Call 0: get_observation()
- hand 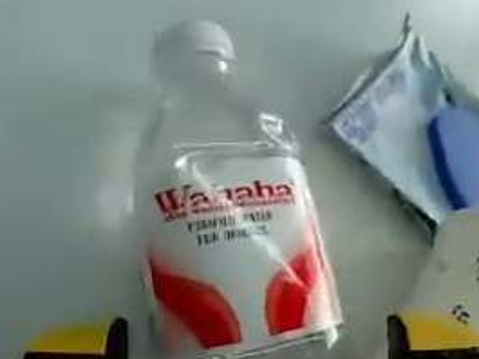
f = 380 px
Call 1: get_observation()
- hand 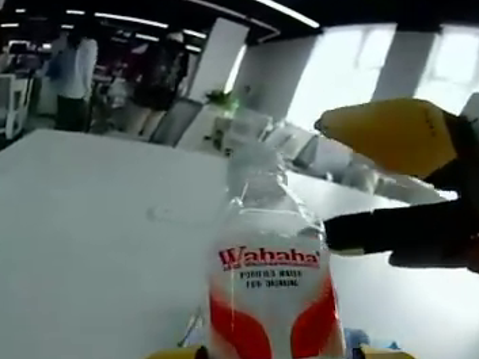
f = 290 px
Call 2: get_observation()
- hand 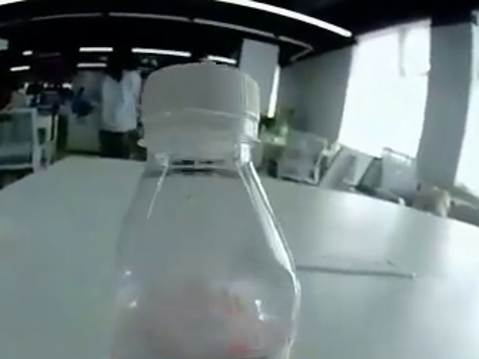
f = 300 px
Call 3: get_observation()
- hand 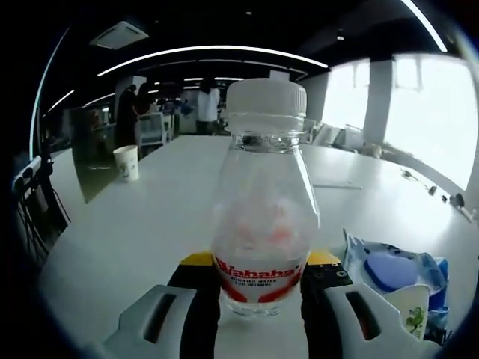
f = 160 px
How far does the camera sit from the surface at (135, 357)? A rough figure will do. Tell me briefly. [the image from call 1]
About 0.22 m.
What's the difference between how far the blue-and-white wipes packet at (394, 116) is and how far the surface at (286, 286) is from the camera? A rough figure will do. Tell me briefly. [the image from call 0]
By about 0.10 m.
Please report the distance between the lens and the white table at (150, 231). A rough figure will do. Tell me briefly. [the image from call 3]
0.20 m or so.
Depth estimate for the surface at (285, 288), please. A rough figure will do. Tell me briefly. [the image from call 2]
Depth: 0.07 m.
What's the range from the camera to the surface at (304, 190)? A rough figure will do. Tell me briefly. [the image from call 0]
Close to 0.11 m.
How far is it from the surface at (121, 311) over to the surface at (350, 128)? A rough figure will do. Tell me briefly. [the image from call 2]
4.48 m
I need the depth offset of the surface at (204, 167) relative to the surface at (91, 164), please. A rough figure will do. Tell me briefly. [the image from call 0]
Around -0.05 m, I think.
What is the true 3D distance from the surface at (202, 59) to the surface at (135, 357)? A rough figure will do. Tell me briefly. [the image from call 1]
Around 5.75 m, point to point.
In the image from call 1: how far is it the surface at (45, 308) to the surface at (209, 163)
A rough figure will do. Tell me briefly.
Approximately 0.80 m.
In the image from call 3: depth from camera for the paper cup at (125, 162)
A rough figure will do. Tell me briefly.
Roughly 0.29 m.
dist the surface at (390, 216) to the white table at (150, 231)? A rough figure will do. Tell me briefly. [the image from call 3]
They're about 0.52 m apart.
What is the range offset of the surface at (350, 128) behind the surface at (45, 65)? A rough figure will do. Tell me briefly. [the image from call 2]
1.47 m.
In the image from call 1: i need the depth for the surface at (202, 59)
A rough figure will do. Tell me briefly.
Somewhere near 5.33 m.
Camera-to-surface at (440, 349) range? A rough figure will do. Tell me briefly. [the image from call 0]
The camera is 0.08 m from the surface at (440, 349).
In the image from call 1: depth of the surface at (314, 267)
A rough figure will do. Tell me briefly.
Around 0.10 m.
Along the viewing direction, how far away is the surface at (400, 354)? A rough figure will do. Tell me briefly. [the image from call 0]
Maybe 0.09 m.
